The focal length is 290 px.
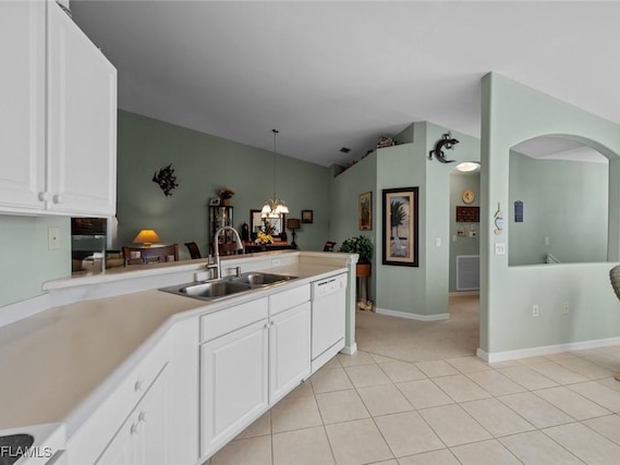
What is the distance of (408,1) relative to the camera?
200 cm

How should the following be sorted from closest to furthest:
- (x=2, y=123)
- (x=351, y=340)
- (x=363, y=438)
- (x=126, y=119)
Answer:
1. (x=2, y=123)
2. (x=363, y=438)
3. (x=351, y=340)
4. (x=126, y=119)

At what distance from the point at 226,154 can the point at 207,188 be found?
0.81 metres

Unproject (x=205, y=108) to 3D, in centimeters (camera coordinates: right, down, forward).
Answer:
(-154, -184, 445)

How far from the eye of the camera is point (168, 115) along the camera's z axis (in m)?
4.95

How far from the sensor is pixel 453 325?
12.9 ft

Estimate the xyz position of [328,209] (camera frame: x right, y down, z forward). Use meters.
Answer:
(0.50, -0.59, 7.50)

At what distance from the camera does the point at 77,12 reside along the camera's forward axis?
2.55 m

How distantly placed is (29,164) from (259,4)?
1.92 m

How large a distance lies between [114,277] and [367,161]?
4.20 meters

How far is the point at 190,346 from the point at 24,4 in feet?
4.56

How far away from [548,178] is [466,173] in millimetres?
1293

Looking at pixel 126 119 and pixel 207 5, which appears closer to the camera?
pixel 207 5

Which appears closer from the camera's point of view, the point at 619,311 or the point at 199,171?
the point at 619,311

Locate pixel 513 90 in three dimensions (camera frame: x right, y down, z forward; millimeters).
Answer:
(2074, -1438, 2876)

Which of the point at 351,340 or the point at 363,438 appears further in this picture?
the point at 351,340

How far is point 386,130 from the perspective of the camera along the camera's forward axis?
15.3ft

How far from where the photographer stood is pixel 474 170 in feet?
16.4

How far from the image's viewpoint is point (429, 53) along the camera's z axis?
2.56 m

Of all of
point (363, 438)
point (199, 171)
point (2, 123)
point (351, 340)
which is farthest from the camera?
point (199, 171)

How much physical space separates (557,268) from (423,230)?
1584 millimetres

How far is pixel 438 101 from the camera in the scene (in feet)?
11.4

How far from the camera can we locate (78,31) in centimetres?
122
